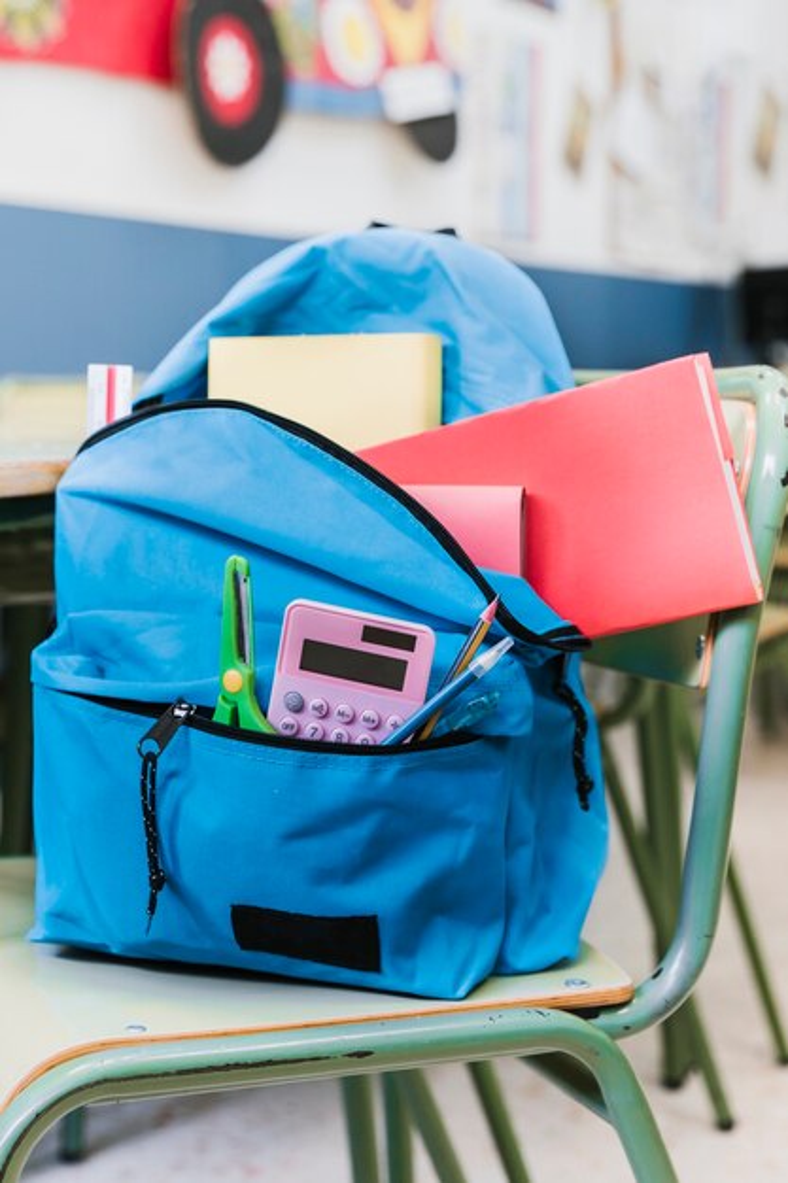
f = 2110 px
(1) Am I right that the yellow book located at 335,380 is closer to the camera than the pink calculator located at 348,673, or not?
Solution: no
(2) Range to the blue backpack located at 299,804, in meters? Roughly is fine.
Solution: 1.06 meters
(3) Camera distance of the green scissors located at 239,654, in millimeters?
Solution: 1085 millimeters
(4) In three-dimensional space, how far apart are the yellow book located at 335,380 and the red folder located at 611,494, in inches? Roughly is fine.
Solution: 9 inches
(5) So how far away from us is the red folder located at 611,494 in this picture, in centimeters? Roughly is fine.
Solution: 117 centimeters
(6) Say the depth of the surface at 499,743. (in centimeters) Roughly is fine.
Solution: 109 centimeters
